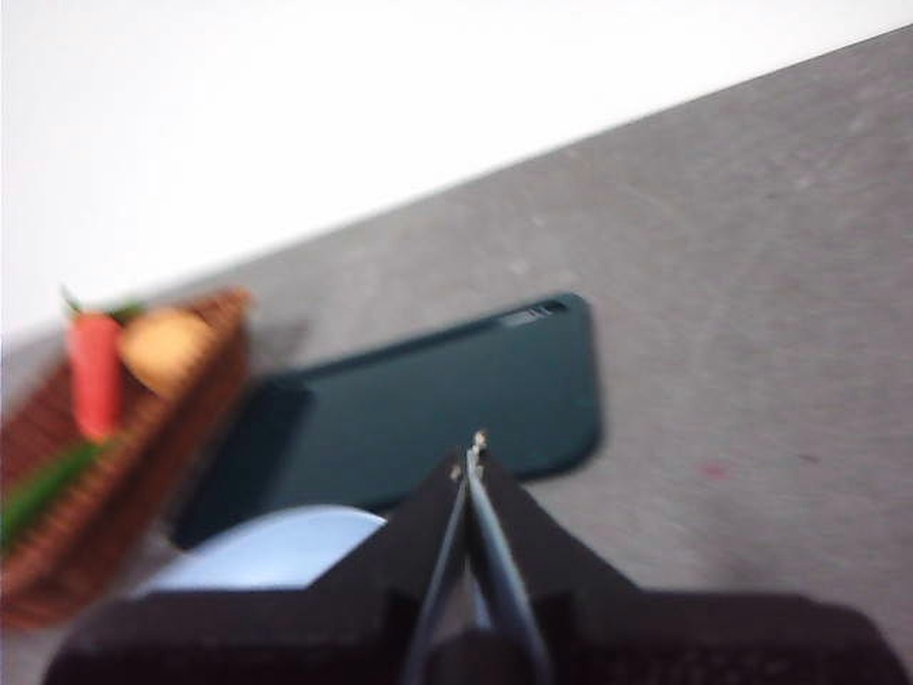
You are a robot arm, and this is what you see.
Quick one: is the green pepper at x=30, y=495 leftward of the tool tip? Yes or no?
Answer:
Yes.
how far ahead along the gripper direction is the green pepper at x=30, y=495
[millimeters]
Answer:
260 millimeters.
